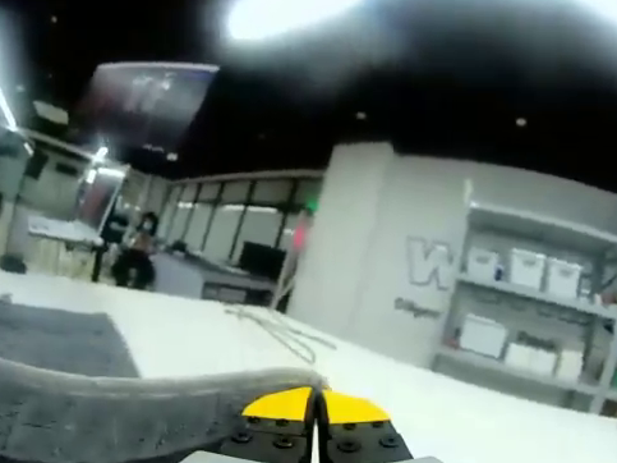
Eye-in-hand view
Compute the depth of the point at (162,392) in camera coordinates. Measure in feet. 0.3 ft from the camera.
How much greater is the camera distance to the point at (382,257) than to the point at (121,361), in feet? 7.9 ft more distance.
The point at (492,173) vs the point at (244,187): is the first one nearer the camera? Yes.
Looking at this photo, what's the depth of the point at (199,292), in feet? The depth is 7.2 ft.
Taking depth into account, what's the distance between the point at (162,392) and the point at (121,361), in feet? Just about 1.1 ft.
